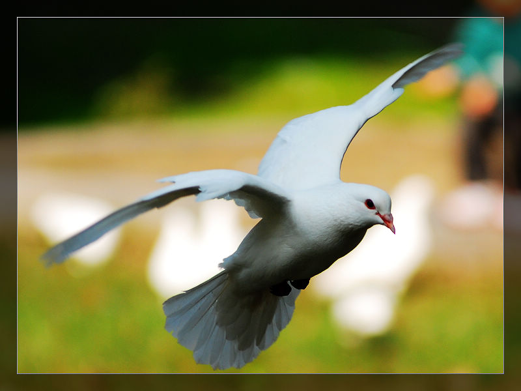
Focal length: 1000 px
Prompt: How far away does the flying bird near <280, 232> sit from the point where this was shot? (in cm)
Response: Looks like 98.6 cm.

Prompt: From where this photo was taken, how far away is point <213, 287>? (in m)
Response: 1.072 m or so.

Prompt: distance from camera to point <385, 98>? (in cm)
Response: Looks like 114.2 cm.

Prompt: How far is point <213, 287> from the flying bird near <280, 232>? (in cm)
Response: They're about 12.7 cm apart.

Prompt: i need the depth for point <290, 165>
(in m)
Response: About 1.121 m from the camera.

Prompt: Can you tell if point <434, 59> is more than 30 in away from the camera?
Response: yep

